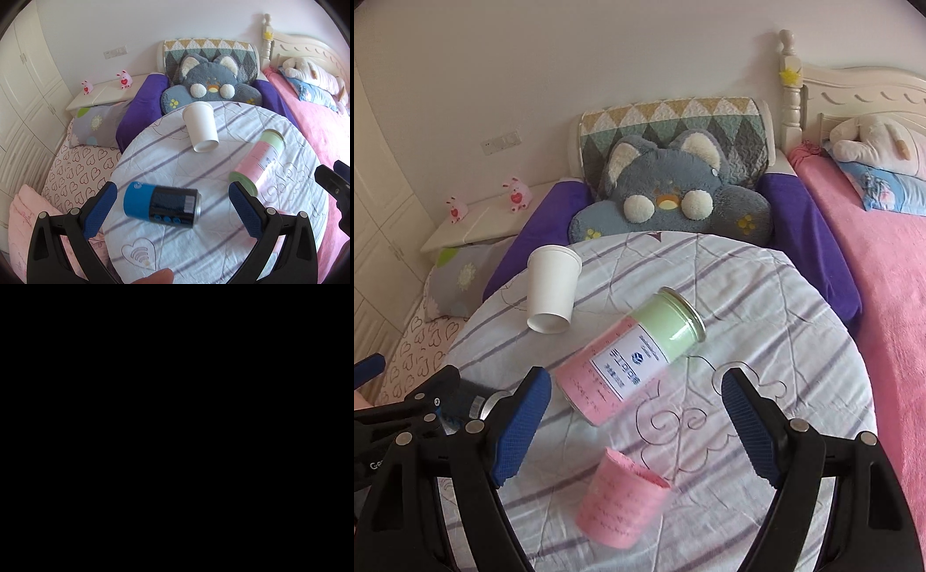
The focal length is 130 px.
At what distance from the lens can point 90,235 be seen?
5.7 cm

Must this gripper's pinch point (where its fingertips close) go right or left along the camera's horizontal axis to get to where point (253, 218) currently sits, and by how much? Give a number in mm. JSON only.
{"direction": "right", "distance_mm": 51}

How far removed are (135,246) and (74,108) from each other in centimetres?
139.0

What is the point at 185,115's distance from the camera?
28.7 centimetres

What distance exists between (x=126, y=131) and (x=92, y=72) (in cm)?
112.7

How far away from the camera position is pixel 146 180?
25.5 centimetres

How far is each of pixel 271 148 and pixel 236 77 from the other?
709 mm

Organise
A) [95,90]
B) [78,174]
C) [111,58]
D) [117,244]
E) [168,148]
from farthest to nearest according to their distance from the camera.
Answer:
[95,90] > [111,58] > [78,174] > [168,148] > [117,244]

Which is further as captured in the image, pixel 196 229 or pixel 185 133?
pixel 185 133

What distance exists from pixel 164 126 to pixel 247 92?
2.030 ft

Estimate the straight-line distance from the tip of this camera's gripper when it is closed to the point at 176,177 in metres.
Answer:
0.126

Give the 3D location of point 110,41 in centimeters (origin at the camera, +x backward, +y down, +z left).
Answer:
(-86.1, -92.1, 55.6)

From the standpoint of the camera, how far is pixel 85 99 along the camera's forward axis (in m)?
1.088

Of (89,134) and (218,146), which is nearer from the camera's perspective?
(218,146)

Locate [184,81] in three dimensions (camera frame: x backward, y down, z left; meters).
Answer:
(-0.776, -0.392, -0.075)

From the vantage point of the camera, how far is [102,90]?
3.691 ft

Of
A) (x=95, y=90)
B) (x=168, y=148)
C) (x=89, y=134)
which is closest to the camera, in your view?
(x=168, y=148)

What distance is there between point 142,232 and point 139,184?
3.64 inches

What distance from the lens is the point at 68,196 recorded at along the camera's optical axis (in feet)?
2.272

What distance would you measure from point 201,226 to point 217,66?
80.1 cm

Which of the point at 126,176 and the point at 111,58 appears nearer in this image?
the point at 126,176

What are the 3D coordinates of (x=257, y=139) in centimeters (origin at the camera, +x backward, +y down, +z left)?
(-27.7, -1.2, -20.5)

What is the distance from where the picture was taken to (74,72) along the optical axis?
3.652 ft

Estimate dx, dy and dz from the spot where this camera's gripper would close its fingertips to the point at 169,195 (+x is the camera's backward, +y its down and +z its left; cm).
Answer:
(-4.7, 3.6, 0.3)

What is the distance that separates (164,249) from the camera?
0.173 metres

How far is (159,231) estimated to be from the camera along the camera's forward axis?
19.4 centimetres

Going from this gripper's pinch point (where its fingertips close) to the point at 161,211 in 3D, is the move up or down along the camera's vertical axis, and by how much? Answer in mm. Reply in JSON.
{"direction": "down", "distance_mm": 57}
